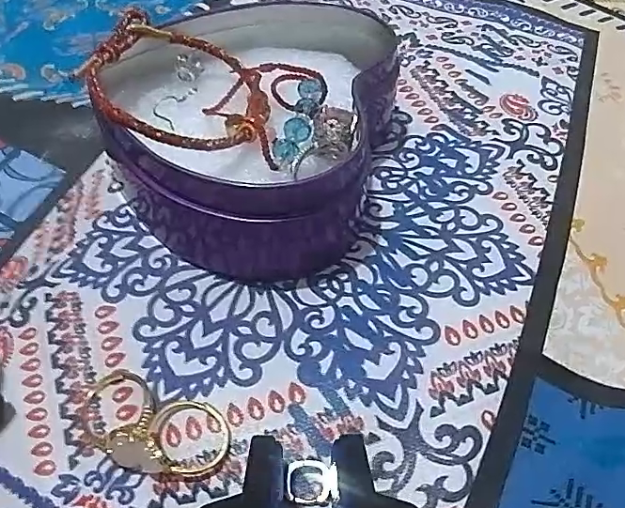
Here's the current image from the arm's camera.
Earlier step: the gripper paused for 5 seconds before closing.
Query: From the camera's point of view, is the spot at pixel (517, 175) or the spot at pixel (535, 74) farther away?
Result: the spot at pixel (535, 74)
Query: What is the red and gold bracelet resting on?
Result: the open purple box
Query: Between the spot at pixel (55, 208) and the purple heart-shaped tin at (257, 217), which is nearer the lens?
Result: the purple heart-shaped tin at (257, 217)
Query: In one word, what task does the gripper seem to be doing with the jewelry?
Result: Sorting
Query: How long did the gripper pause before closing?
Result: 5 seconds
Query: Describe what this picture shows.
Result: A gripper holds a shiny ring-like item over a patterned cloth, near two gold-colored rings and an open purple heart-shaped box with jewelry in it.
